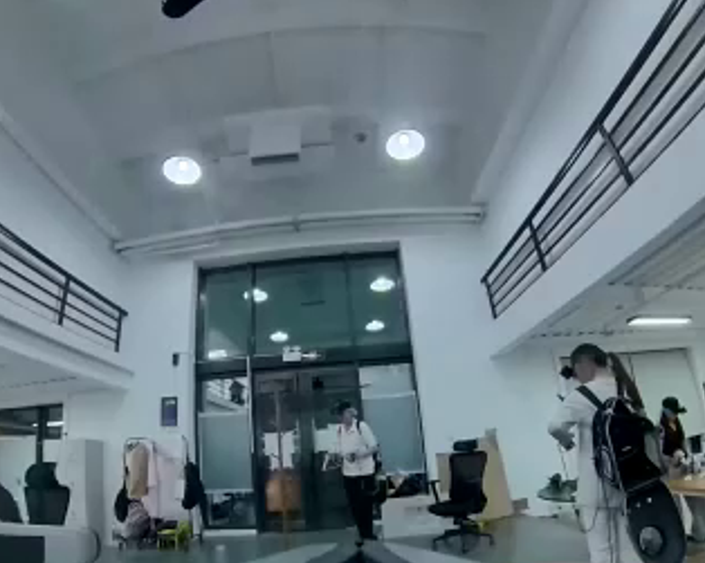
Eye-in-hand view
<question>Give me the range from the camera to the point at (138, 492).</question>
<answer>Approximately 135.9 in</answer>
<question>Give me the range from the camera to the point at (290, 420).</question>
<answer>Approximately 181.2 in</answer>
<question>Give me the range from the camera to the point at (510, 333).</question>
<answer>Approximately 162.6 in</answer>
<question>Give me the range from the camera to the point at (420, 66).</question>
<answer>Approximately 158.3 in</answer>
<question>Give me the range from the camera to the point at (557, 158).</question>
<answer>Approximately 136.9 in</answer>
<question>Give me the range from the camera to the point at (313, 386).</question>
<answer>Approximately 191.3 in</answer>
